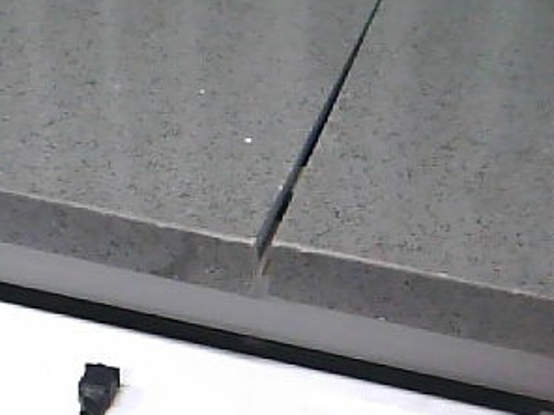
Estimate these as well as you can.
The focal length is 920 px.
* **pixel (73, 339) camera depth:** 57.6 cm
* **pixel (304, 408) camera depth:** 54.1 cm
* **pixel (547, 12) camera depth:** 84.1 cm
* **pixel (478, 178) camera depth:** 58.9 cm
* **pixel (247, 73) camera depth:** 68.9 cm
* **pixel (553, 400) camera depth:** 54.8 cm
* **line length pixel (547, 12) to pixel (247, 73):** 30.9 cm
